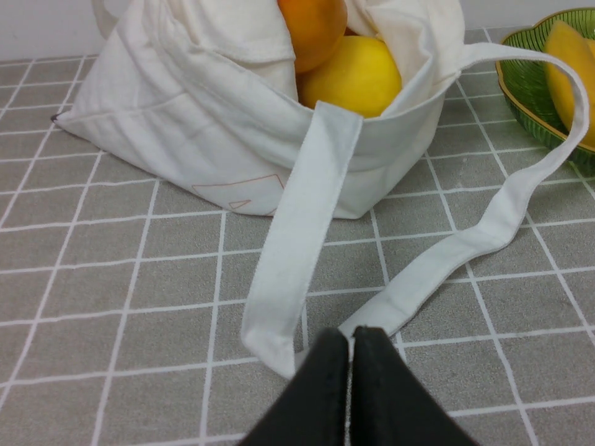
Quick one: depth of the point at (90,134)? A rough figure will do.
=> 41 cm or so.
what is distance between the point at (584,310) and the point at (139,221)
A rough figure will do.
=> Best guess: 27 cm.
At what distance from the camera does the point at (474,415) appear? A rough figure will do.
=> 25 cm, roughly.
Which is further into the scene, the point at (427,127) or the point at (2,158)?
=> The more distant is the point at (2,158).
